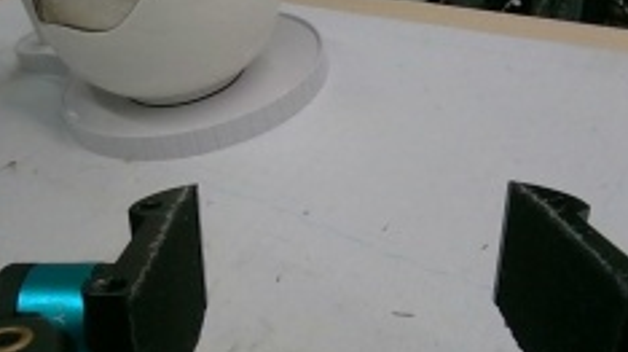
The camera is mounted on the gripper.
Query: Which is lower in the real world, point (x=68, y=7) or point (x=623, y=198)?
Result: point (x=623, y=198)
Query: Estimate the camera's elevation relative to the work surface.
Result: about 167mm
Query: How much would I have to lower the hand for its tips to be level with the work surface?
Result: about 84mm
